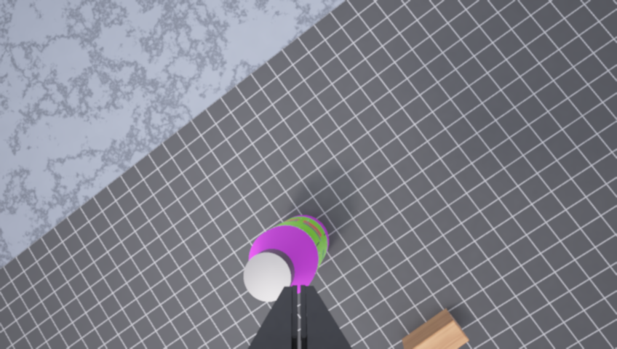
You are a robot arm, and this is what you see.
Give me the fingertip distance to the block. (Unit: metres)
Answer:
0.234 m in a straight line.
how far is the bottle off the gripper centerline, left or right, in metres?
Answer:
Close to 0.008 m left.
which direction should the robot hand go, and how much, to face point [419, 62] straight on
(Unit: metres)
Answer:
0.116 m right and 0.031 m up should do it.
